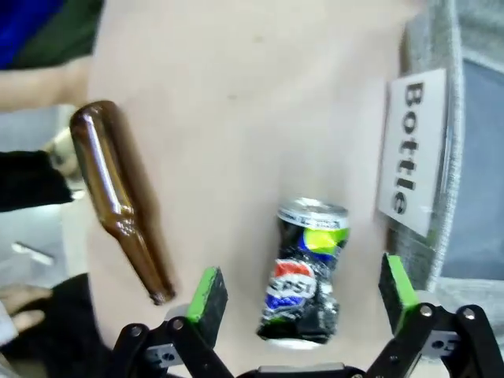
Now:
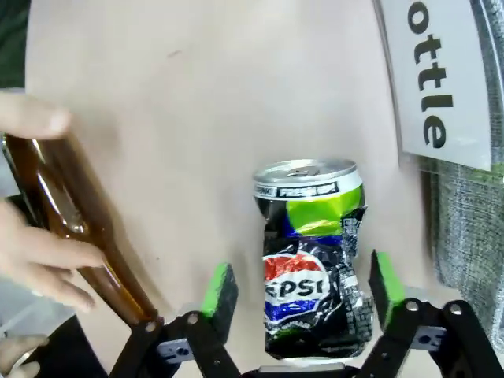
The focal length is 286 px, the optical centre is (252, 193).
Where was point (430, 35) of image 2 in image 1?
[413, 138]
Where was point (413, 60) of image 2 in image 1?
[398, 150]
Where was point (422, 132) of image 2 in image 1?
[392, 201]
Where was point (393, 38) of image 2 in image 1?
[390, 129]
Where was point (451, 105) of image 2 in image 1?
[413, 189]
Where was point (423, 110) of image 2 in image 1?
[396, 186]
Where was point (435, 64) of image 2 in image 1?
[410, 158]
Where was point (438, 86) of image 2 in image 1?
[408, 173]
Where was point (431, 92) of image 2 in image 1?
[403, 176]
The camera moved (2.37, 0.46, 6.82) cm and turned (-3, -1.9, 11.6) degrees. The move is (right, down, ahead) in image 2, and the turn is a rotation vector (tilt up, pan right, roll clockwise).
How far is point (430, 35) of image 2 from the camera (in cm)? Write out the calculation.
Match in image 1: (413, 138)
Lens distortion: too large to triangulate
Depth ≈ 9.9 cm
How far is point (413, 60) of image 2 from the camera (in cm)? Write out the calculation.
Match in image 1: (398, 150)
Lens distortion: too large to triangulate
Depth ≈ 11.8 cm
